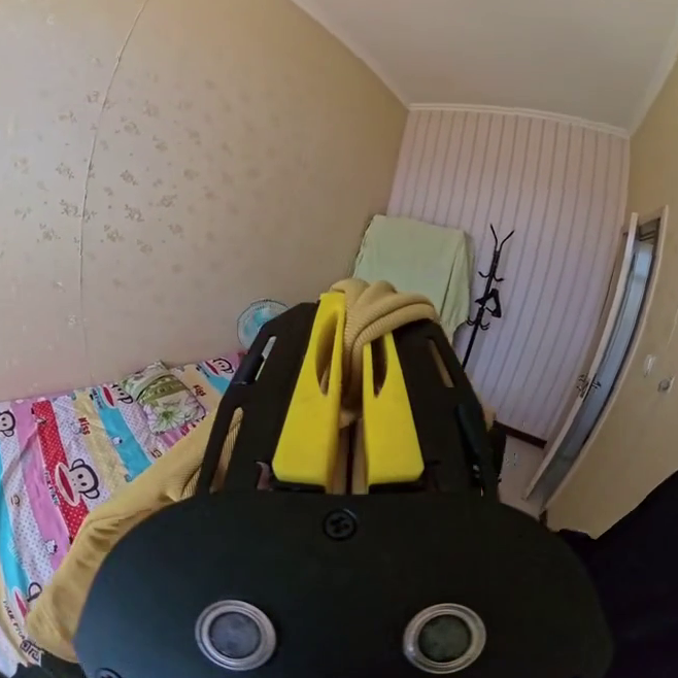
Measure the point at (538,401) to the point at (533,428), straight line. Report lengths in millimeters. 302
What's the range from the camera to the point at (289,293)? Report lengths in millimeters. 2219
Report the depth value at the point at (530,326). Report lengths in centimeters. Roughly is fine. 224
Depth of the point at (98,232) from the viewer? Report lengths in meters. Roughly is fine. 1.05
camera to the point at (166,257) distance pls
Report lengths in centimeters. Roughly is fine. 140
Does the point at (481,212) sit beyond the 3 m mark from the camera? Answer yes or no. No.
